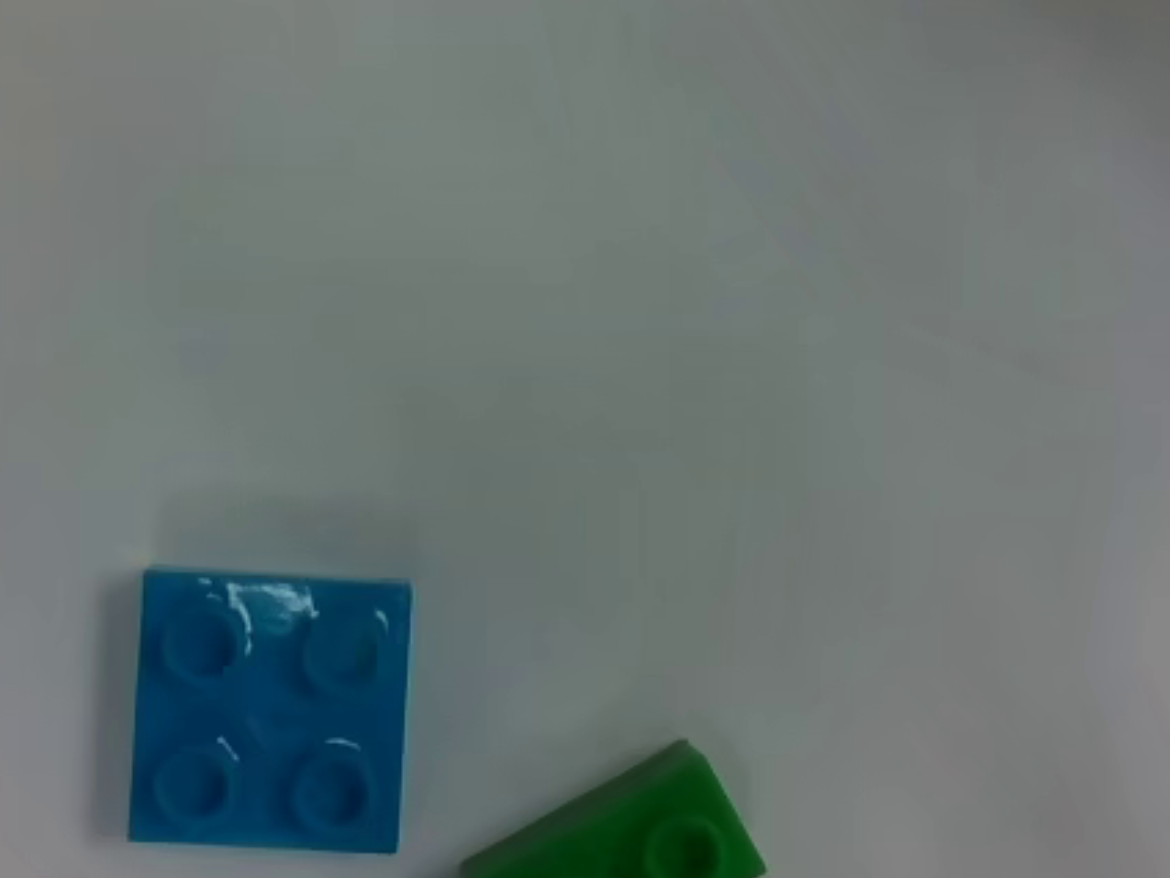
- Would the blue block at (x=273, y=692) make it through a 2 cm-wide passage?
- no
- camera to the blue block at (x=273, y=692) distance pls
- 19.3 cm
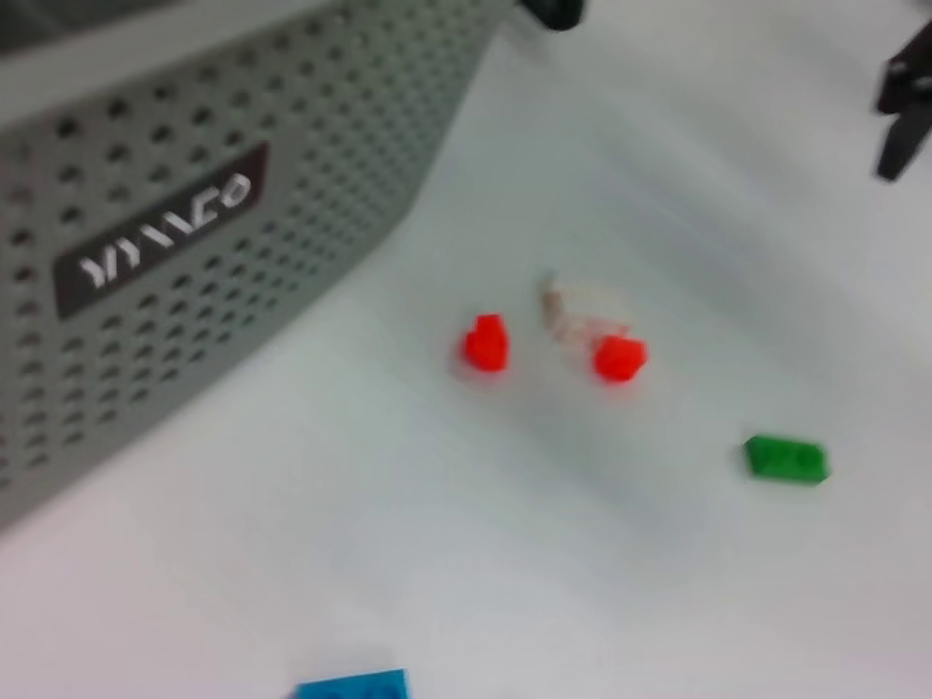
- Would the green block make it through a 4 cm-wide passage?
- yes
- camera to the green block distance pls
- 35.1 cm
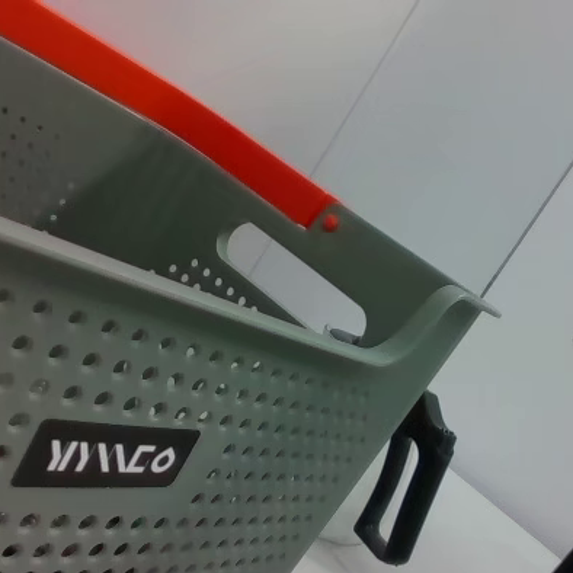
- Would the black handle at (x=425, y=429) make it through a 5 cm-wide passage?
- yes
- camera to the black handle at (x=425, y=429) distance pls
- 54.3 cm
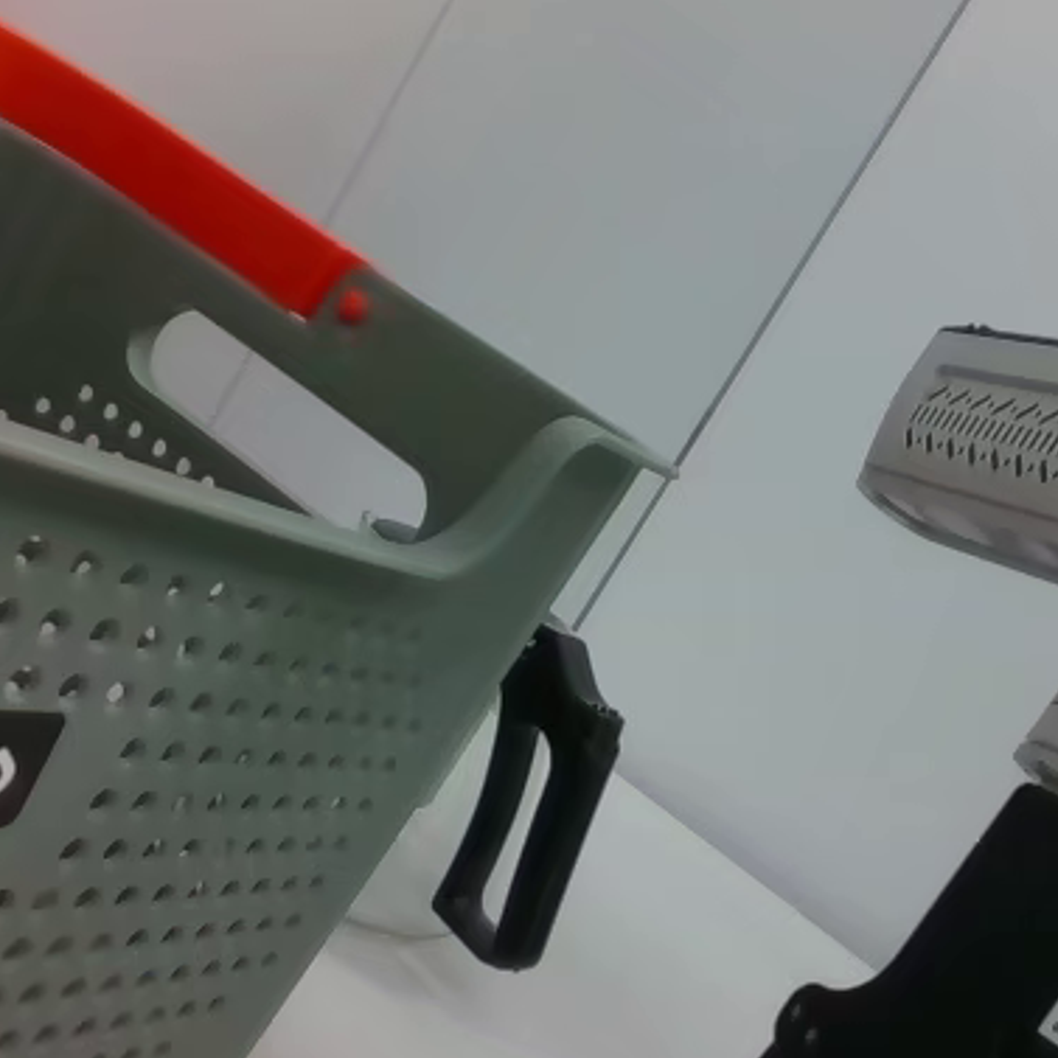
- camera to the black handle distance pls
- 54.5 cm
